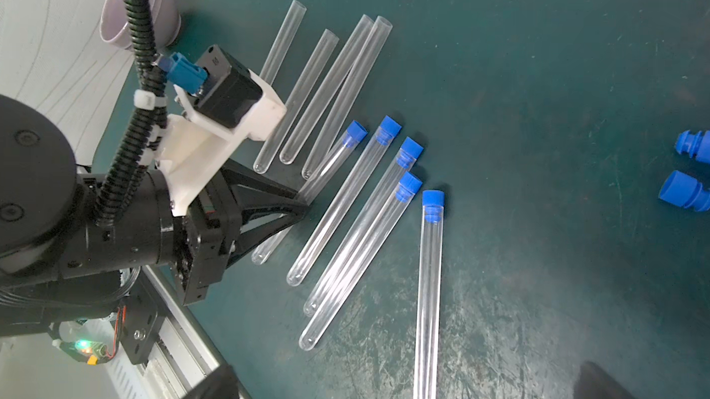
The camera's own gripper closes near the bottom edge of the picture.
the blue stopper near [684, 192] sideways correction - right: 5.6 inches
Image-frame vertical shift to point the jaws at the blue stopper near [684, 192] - up
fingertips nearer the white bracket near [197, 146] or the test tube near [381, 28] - the white bracket
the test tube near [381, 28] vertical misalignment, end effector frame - up: 2.9 inches
